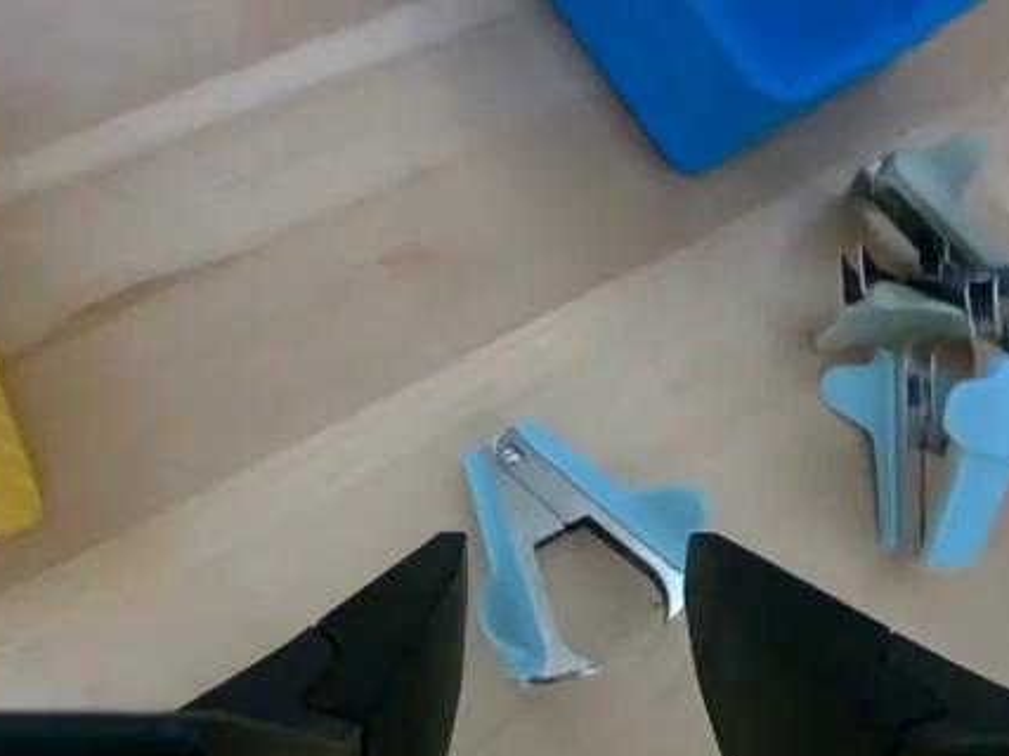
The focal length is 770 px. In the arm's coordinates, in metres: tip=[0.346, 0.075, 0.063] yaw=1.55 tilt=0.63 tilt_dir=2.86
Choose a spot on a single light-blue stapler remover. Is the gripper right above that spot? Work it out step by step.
Single light-blue stapler remover: pixel (523, 520)
Going straight down, the gripper lands at: (512, 586)
Offset right in the image: about 0.004 m
Offset up in the image: about 0.014 m
Image right, in the arm's axes = (cos(yaw), sin(yaw)) = (cos(1.55), sin(1.55)) = (0.021, 1.000)
Image up, in the arm's axes = (-sin(yaw), cos(yaw)) = (-1.000, 0.021)
Move = offset right * image right + offset up * image up = 0.004 * (0.021, 1.000) + 0.014 * (-1.000, 0.021) = (-0.014, 0.004) m
Goal = tip + move = (0.346, 0.075) + (-0.014, 0.004) = (0.332, 0.079) m
Distance to move = sqrt((-0.014)^2 + 0.004^2) = 0.015 m
Lined up (within 0.02 m)? 0.015 < 0.02, so yes
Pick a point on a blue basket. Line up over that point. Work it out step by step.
Blue basket: pixel (757, 67)
Going straight down, the gripper lands at: (512, 586)
Offset right in the image: about 0.041 m
Offset up in the image: about 0.096 m
Image right, in the arm's axes = (cos(yaw), sin(yaw)) = (cos(1.55), sin(1.55)) = (0.021, 1.000)
Image up, in the arm's axes = (-sin(yaw), cos(yaw)) = (-1.000, 0.021)
Move = offset right * image right + offset up * image up = 0.041 * (0.021, 1.000) + 0.096 * (-1.000, 0.021) = (-0.095, 0.043) m
Goal = tip + move = (0.346, 0.075) + (-0.095, 0.043) = (0.251, 0.118) m
Distance to move = sqrt((-0.095)^2 + 0.043^2) = 0.104 m
Already lined up (within 0.02 m)? 0.104 >= 0.02, so no
